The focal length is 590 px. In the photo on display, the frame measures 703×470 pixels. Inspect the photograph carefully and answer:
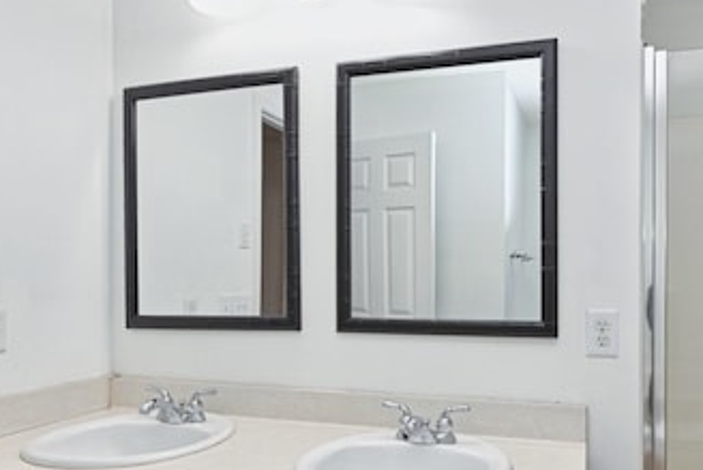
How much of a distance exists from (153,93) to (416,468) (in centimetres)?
128

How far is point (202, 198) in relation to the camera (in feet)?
5.79

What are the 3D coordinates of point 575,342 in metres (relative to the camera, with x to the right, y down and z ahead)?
(0.53, 0.25, 1.31)

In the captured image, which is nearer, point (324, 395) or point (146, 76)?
point (324, 395)

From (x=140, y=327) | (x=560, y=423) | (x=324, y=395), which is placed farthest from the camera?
(x=140, y=327)

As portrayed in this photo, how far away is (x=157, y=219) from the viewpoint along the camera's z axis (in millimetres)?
1824

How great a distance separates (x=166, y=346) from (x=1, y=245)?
1.54 ft

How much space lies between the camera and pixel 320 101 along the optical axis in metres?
1.63

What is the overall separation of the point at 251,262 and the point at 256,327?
18 centimetres

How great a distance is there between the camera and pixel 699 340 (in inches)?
58.1

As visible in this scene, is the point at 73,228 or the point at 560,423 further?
the point at 73,228

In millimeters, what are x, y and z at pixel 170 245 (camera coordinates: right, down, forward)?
(-499, 38, 1802)

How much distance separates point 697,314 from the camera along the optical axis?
148 centimetres

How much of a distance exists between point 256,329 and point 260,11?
86 centimetres

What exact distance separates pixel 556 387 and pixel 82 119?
4.82ft

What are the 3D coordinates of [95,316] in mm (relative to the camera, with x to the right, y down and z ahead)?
(-710, 240, 1820)

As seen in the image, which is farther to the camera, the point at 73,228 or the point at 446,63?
the point at 73,228

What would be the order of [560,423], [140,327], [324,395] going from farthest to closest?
[140,327], [324,395], [560,423]

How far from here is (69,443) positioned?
4.91 ft

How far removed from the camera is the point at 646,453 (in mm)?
1416

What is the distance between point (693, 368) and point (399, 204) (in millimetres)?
915

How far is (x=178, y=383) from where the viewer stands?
1.73 meters

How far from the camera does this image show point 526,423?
4.30 feet
